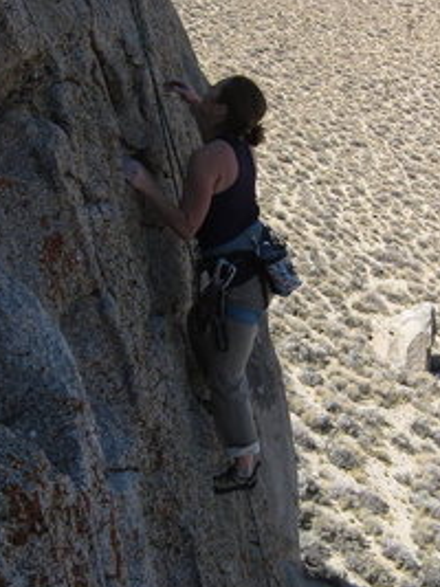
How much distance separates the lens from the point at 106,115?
4866 millimetres

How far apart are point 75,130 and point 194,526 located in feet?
6.06

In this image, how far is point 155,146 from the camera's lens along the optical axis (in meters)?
5.46

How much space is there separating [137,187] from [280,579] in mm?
2701

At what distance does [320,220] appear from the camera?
22848mm

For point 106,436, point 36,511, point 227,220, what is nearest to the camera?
point 36,511

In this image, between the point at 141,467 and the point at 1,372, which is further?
the point at 141,467

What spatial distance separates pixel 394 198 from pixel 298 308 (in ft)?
24.6

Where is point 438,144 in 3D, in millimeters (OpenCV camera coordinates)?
(6350, -4336, 29436)

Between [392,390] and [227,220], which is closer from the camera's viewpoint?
[227,220]

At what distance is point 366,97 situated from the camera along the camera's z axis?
1219 inches

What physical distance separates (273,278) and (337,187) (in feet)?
65.6

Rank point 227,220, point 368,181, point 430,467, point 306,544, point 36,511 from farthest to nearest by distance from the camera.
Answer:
point 368,181 > point 430,467 > point 306,544 > point 227,220 > point 36,511

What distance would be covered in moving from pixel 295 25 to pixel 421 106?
5855 mm

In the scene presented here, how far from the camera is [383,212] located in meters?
24.5

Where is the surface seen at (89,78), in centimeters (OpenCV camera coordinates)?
(-59, -98, 475)

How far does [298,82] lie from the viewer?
30.6 m

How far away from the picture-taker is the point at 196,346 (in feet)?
17.6

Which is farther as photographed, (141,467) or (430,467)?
(430,467)

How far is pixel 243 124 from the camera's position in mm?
5002

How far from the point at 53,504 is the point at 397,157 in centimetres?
2554

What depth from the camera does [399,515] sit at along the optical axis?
14322mm

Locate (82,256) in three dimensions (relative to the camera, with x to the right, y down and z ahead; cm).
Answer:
(-55, -15, 417)
